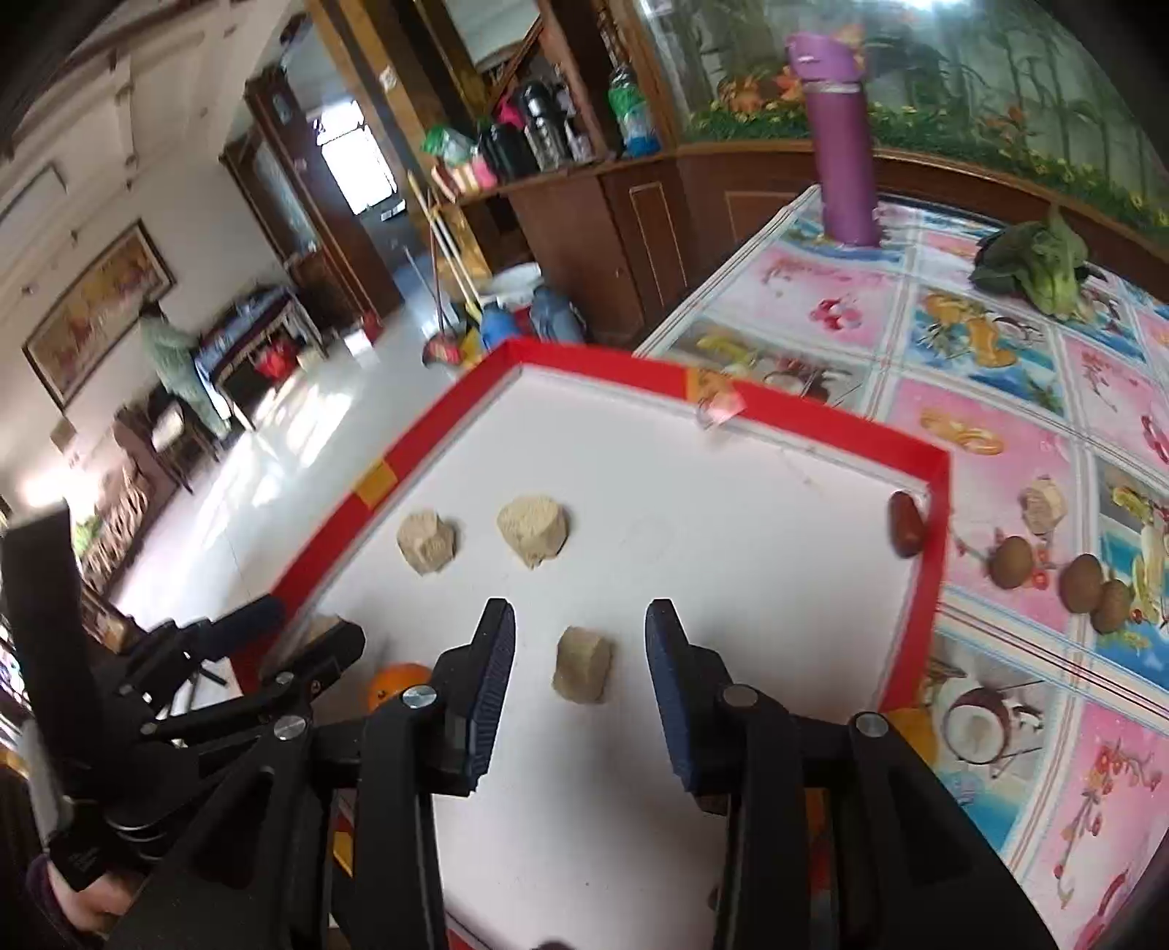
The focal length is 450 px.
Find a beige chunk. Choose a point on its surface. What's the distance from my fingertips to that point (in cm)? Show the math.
Where the fingertips would meet: pixel (583, 618), depth ≈ 12.9 cm
Beige chunk: pixel (533, 525), depth ≈ 18.9 cm
Ahead = object depth - fingertip depth = 18.9 - 12.9 = 6.0 cm
Right of the fingertips ≈ -2.0 cm
Down from the fingertips ≈ -2.3 cm
Total distance = sqrt(ahead^2 + right^2 + down^2) = sqrt(6.0^2 + (-2.0)^2 + (-2.3)^2) = 6.7 cm
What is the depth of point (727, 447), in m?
0.21
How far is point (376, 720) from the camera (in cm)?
6.8
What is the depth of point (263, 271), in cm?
330.5
